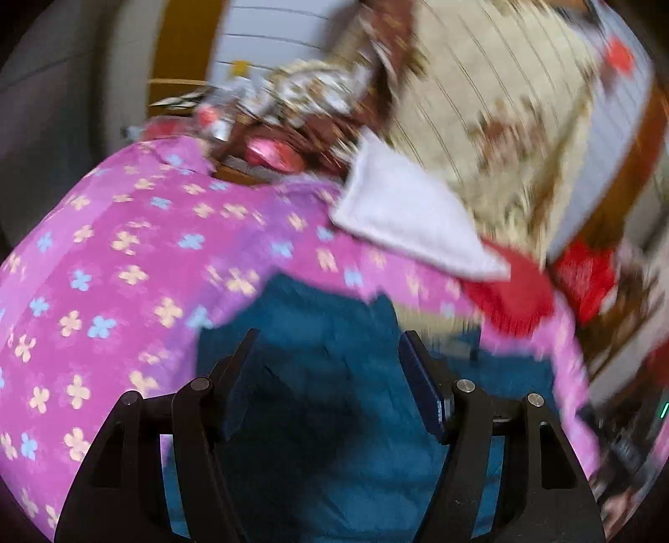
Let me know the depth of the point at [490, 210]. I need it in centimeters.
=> About 78.4 centimeters.
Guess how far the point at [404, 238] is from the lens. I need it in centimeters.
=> About 51.2 centimeters.
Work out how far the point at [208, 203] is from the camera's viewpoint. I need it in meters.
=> About 0.448 meters.
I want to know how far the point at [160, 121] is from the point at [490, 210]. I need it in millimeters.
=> About 1120 millimeters.
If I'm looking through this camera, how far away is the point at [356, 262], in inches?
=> About 18.4 inches.
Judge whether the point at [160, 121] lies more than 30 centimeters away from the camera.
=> Yes.
